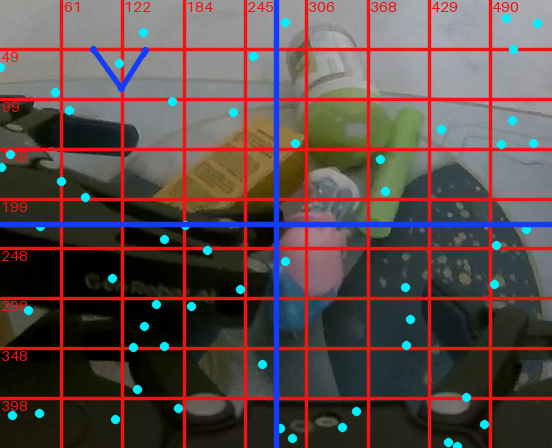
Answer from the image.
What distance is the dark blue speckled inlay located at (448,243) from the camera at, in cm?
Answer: 18.6 centimeters.
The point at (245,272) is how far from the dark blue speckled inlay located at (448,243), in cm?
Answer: 12.0 centimeters.
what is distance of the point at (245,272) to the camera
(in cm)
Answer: 10.7 centimeters.
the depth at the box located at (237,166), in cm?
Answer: 18.5 centimeters.
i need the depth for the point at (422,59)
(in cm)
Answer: 26.6 centimeters.
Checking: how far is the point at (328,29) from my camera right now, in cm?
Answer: 22.2 centimeters.
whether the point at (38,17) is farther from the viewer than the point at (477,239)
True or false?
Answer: True.
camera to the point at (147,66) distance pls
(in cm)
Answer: 29.2 centimeters.
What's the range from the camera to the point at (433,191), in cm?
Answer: 20.4 centimeters.
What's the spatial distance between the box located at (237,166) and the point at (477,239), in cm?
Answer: 12.1 centimeters.
